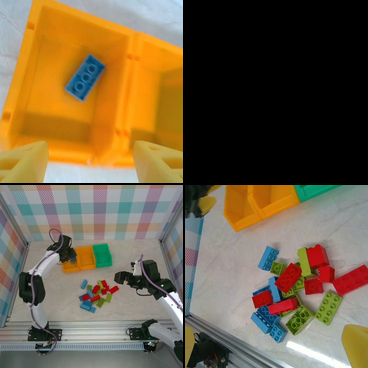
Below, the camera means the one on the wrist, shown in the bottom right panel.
Relative to the gripper, the legos at [297, 288] is on the right.
Projected onto the approach axis, the distance from the fingertips to the legos at [297, 288] comes to 9.3 in.
